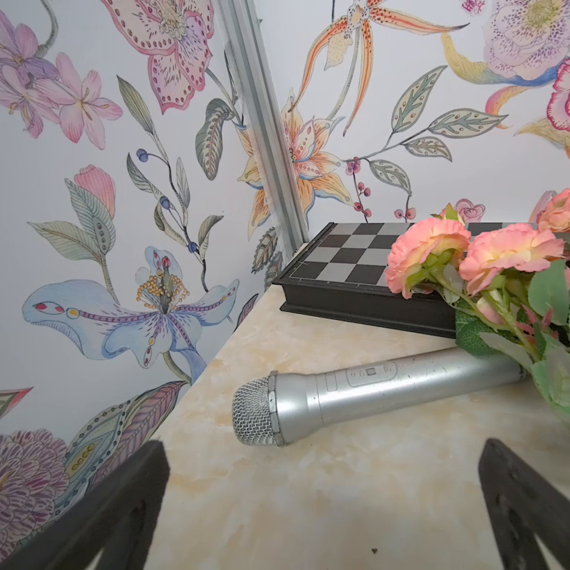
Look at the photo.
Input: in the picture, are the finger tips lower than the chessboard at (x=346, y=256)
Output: Yes.
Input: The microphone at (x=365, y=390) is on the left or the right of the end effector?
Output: Right.
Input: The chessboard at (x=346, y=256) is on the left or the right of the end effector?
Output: Right.
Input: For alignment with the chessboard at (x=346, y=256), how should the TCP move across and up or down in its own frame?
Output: Right: 2.7 cm; down: 6.4 cm.
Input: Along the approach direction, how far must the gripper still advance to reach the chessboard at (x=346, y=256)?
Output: 29.1 cm.
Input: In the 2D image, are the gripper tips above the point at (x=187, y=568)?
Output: Yes.
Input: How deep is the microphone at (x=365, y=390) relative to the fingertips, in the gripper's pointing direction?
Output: 10.6 cm.
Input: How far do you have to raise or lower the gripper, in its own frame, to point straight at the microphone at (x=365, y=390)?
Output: Down: 8.1 cm.
